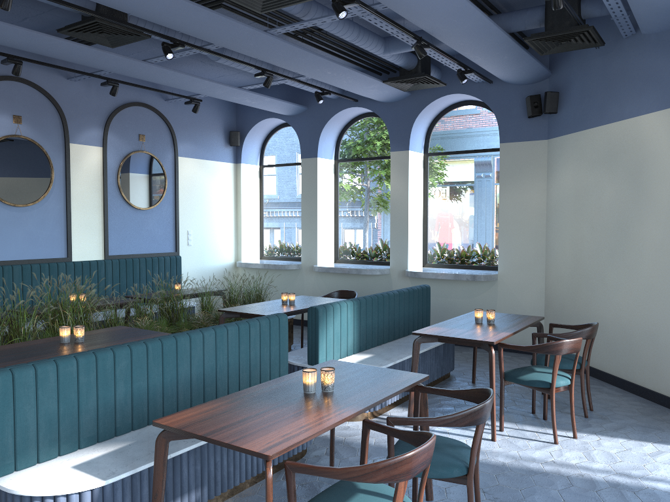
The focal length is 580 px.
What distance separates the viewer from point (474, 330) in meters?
4.86

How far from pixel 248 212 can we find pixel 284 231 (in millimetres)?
720

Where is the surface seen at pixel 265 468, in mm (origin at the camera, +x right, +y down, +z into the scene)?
(-270, 850, 2267)

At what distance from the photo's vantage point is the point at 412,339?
5999 mm

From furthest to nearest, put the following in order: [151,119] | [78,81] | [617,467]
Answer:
1. [151,119]
2. [78,81]
3. [617,467]

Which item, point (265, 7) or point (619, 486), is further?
point (265, 7)

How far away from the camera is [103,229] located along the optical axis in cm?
792

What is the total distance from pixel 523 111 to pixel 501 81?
1.64 feet

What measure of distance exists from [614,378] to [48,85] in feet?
24.1

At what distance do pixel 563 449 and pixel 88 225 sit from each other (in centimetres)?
632

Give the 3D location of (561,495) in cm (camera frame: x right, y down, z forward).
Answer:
(137, 148, 352)

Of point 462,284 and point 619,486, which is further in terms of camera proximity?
point 462,284

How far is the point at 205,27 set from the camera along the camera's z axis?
16.9ft

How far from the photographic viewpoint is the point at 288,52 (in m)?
5.99

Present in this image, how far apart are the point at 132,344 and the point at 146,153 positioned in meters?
5.69

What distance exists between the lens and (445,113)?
835 centimetres

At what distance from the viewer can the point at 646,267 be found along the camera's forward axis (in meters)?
5.46

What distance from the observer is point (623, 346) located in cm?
579

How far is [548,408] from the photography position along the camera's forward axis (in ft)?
17.0

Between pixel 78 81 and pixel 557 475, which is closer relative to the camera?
pixel 557 475

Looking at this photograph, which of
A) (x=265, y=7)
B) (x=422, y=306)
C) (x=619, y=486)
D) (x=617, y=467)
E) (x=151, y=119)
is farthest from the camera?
(x=151, y=119)

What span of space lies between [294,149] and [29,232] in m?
4.42

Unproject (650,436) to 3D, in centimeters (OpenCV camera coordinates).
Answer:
(245, 144, 450)
